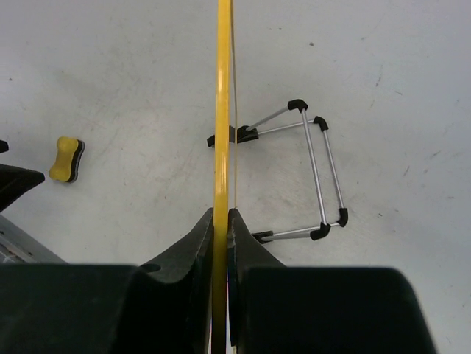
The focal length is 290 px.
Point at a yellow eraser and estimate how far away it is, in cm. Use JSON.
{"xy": [64, 169], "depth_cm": 45.7}
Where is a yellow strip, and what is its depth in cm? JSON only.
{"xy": [221, 144], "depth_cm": 11.8}
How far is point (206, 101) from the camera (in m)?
0.450
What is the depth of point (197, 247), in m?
0.092
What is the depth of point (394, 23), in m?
0.416
